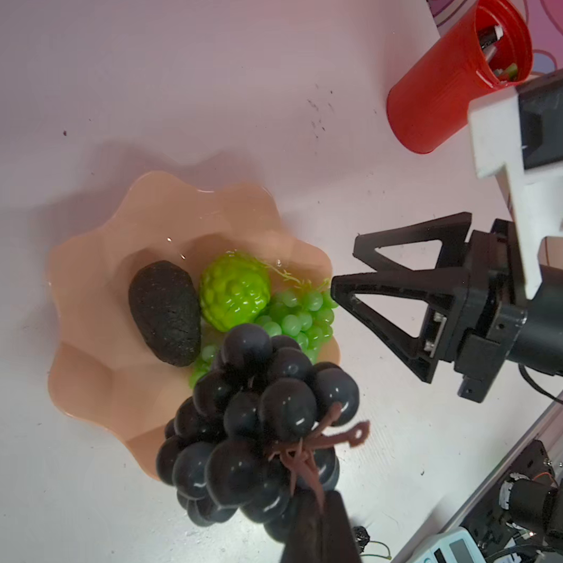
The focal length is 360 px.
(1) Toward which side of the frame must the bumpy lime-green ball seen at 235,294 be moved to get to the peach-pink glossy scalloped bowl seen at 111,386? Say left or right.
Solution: left
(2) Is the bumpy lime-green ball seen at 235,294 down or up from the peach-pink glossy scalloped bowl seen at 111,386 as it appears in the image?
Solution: up
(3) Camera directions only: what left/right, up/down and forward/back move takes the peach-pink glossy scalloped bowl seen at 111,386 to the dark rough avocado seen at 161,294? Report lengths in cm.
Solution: 4.1 right, 7.2 up and 0.1 forward
